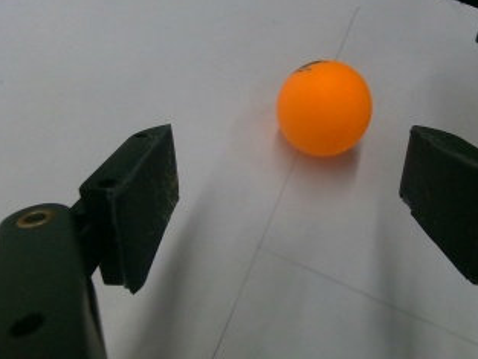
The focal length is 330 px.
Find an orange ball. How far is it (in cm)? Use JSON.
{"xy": [324, 98], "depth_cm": 12.6}
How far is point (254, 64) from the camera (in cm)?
18.1
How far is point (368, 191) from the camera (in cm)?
15.1
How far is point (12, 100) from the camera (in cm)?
14.0
